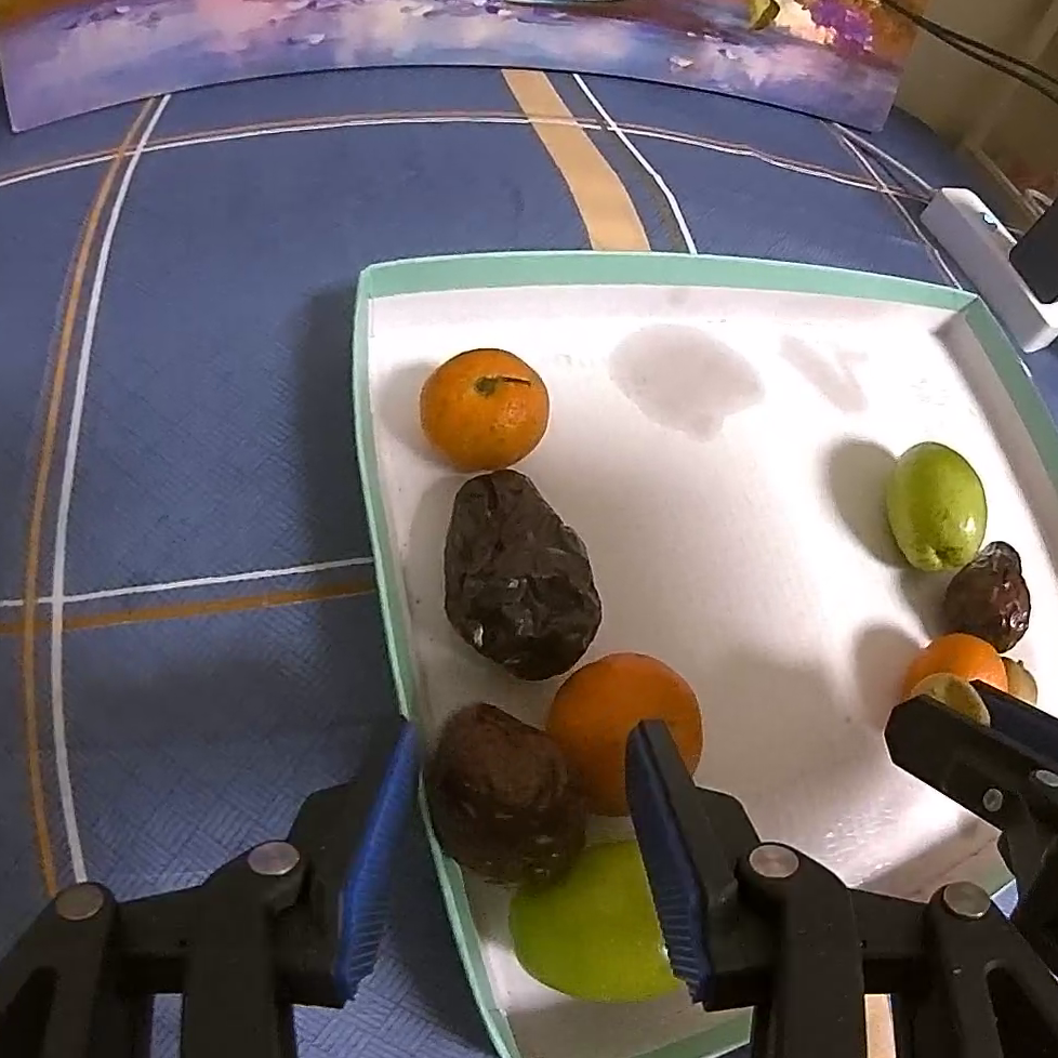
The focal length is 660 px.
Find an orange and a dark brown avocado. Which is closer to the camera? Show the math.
Orange: pixel (486, 406), depth ~ 17.1 cm
Dark brown avocado: pixel (500, 809), depth ~ 11.9 cm
Compare the depths: 11.9 < 17.1
Closer: dark brown avocado
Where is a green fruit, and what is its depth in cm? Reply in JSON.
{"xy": [592, 923], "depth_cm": 11.9}
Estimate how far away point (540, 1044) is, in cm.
13.4
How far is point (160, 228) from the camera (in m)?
0.212
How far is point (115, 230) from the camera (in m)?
0.209
